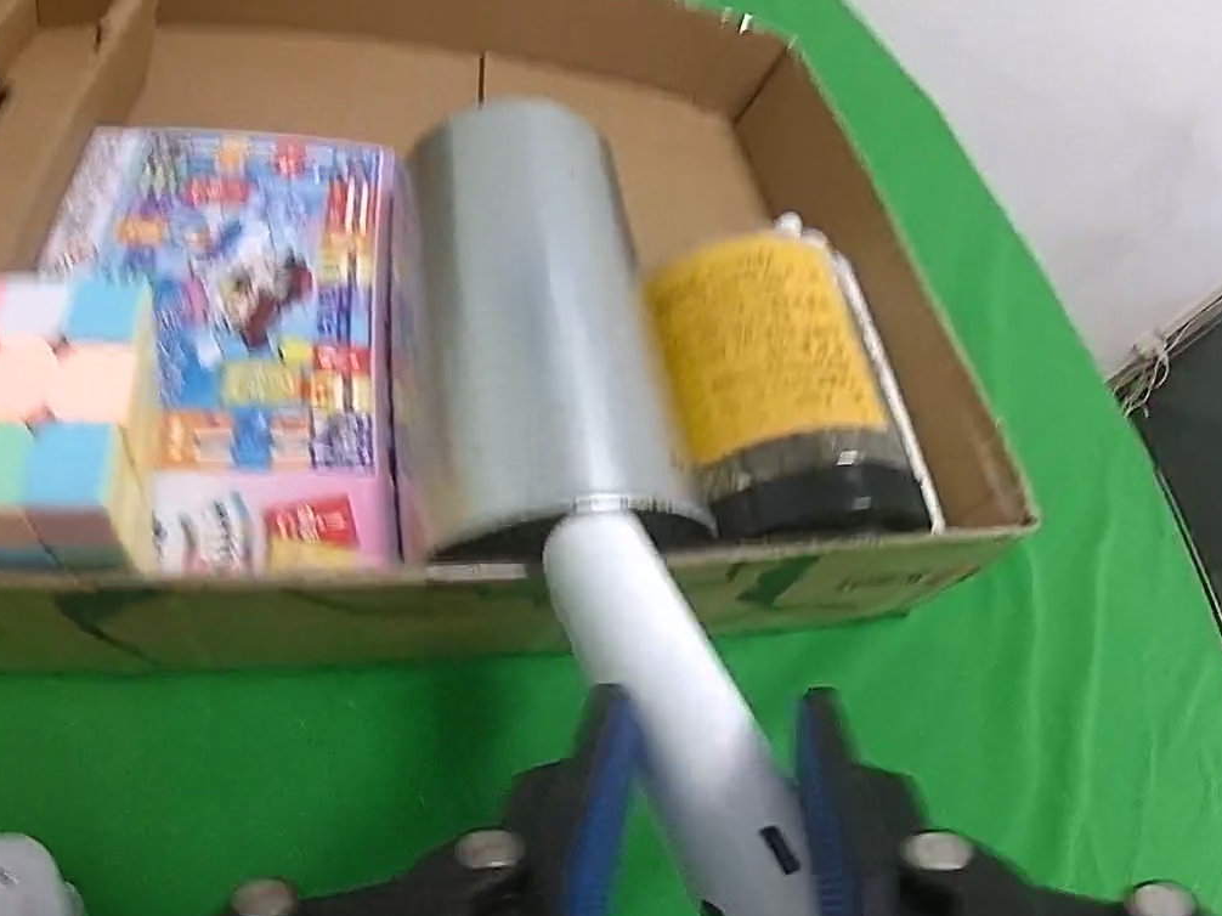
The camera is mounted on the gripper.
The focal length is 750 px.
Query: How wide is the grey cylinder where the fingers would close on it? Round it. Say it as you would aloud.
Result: seven centimetres
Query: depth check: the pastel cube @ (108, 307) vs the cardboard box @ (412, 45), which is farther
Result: the cardboard box
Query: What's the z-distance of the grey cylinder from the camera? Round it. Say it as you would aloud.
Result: seventeen centimetres
